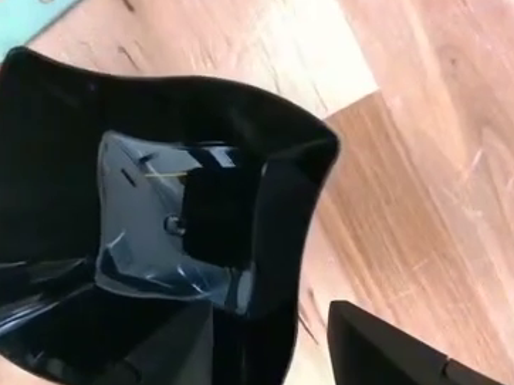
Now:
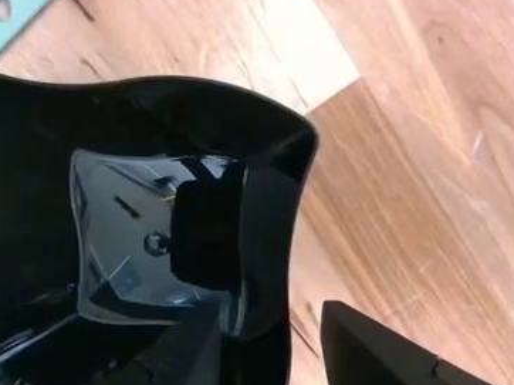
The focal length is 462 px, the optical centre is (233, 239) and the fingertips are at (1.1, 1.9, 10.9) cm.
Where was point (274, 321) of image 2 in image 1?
[280, 302]
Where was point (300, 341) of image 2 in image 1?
[301, 325]
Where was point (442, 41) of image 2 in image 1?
[454, 63]
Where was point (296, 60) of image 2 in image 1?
[320, 67]
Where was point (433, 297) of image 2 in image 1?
[424, 294]
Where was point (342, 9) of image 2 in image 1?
[368, 25]
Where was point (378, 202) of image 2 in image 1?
[383, 204]
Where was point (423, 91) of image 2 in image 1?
[433, 107]
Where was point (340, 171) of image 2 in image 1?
[351, 173]
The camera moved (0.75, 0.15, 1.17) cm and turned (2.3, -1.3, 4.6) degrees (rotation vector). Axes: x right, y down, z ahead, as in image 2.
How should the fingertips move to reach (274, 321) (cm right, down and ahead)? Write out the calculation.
Same point in image 1: (280, 302)
Lens distortion: small
Without the rotation = (280, 302) rotated by (-2.3, 1.3, -4.6) degrees = (297, 317)
Shift in x = 297 − 274 = 23 px
Pixels from centre = 297 − 233 = 64 px
Depth = (focal length × move right − pixels from centre × move ahead) / shift = (462 × 0.75 − 64 × 1.17) / 23 = (346.5 − 74.88) / 23 = 271.62 / 23 = 11.8 cm
Right of the camera = (x − centre x) × depth / focal length = (274 − 233) × 11.8 / 462 = 1.0 cm
Down from the camera = (y − centre y) × depth / focal length = (321 − 239) × 11.8 / 462 = 2.1 cm
From the fingertips = (right, down, depth) − fingertips = (1.0, 2.1, 11.8) − (1.1, 1.9, 10.9) = (-0.1, 0.2, 0.9) cm
Between the fingers? maybe
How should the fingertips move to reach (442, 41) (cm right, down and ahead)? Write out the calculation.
Same point in image 1: (454, 63)
Lens distortion: small
Without the rotation = (454, 63) rotated by (-2.3, 1.3, -4.6) degrees = (449, 65)
Shift in y = 65 − 41 = 24 px
Pixels from centre = 65 − 239 = -174 px
Depth = (focal length × move down − pixels from centre × move ahead) / shift = (462 × 0.15 − (-174) × 1.17) / 24 = (69.3 − (-203.58)) / 24 = 272.88 / 24 = 11.4 cm
Right of the camera = (x − centre x) × depth / focal length = (442 − 233) × 11.4 / 462 = 5.2 cm
Down from the camera = (y − centre y) × depth / focal length = (41 − 239) × 11.4 / 462 = -4.9 cm
From the fingertips = (right, down, depth) − fingertips = (5.2, -4.9, 11.4) − (1.1, 1.9, 10.9) = (4.1, -6.8, 0.5) cm
Between the fingers? no
